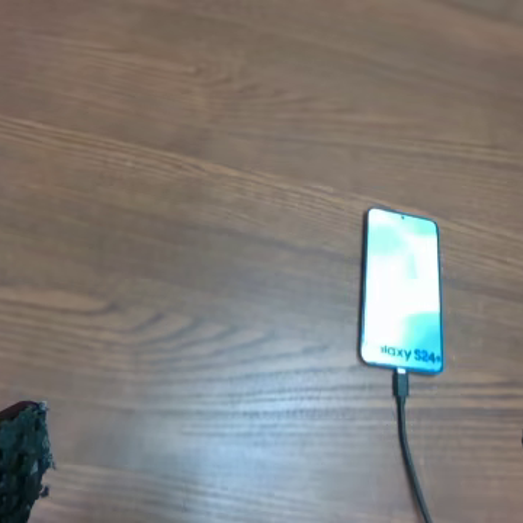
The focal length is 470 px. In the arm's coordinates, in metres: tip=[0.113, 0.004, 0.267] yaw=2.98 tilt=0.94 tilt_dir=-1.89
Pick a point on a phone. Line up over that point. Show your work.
Phone: pixel (401, 292)
Spot straight below the gripper: (187, 479)
Error right in the image ≈ 0.178 m
Error up in the image ≈ 0.159 m
Image right, in the arm's axes = (cos(yaw), sin(yaw)) = (cos(2.98), sin(2.98)) = (-0.987, 0.161)
Image up, in the arm's axes = (-sin(yaw), cos(yaw)) = (-0.161, -0.987)
Move = error right * image right + error up * image up = 0.178 * (-0.987, 0.161) + 0.159 * (-0.161, -0.987) = (-0.201, -0.128) m
New position = tip + move = (0.113, 0.004) + (-0.201, -0.128) = (-0.088, -0.124) m
Length of the move = sqrt((-0.201)^2 + (-0.128)^2) = 0.238 m
Lined up already (within 0.02 m)? 0.238 >= 0.02, so no
